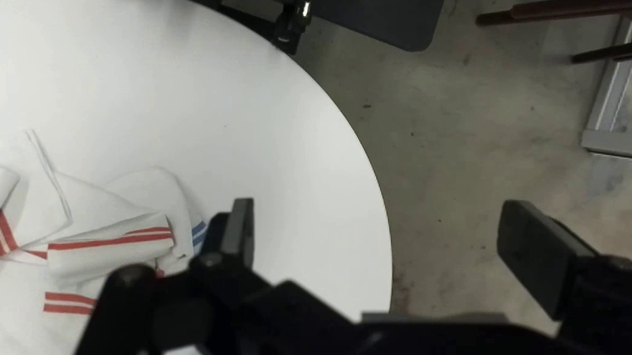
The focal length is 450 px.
Query: I'm trying to figure out if the point at (500, 37) or the point at (262, 151) is closer to the camera. Which? Tell me briefly.
Result: The point at (262, 151) is closer to the camera.
Query: What's the depth to the point at (592, 183) (metres)? A rough figure will do. Tell me briefly.
Result: Estimated at 1.8 m.
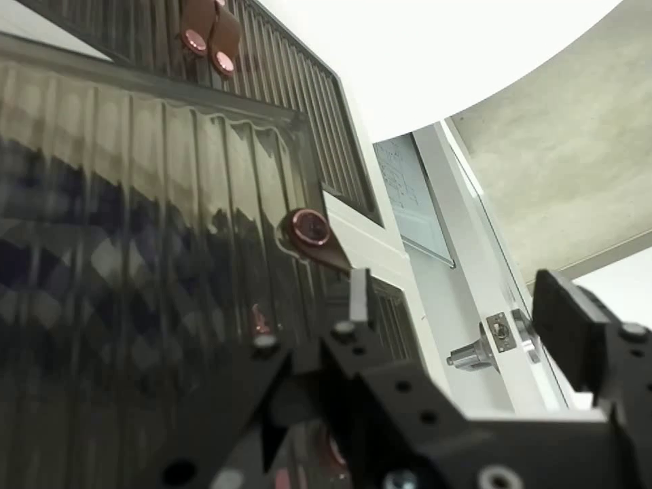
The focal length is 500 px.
Query: I'm trying to figure out if the point at (356, 445) or the point at (531, 221) is closer to the camera. Which? Tell me briefly.
Result: The point at (356, 445) is closer to the camera.
Query: What's the depth to the point at (496, 319) (metres)? A rough figure will do. Tell me briefly.
Result: Estimated at 0.8 m.
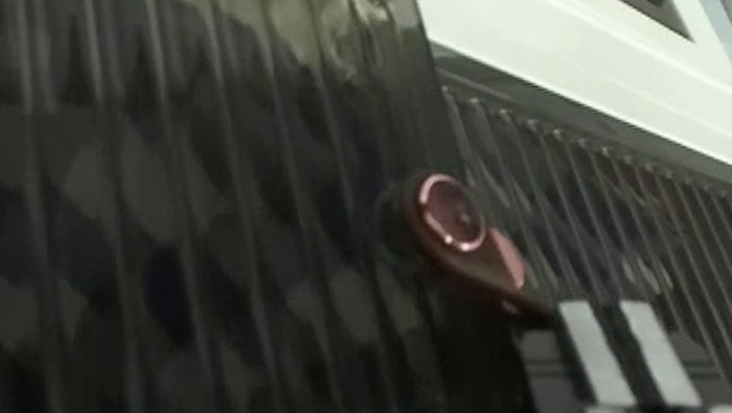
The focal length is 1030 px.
Query: I'm trying to figure out if the point at (504, 169) or the point at (641, 105) is closer to the camera. Which? Tell me briefly.
Result: The point at (504, 169) is closer to the camera.
Query: What's the depth to the point at (491, 182) (metres)? A rough figure will do. Tell me briefly.
Result: Estimated at 0.3 m.
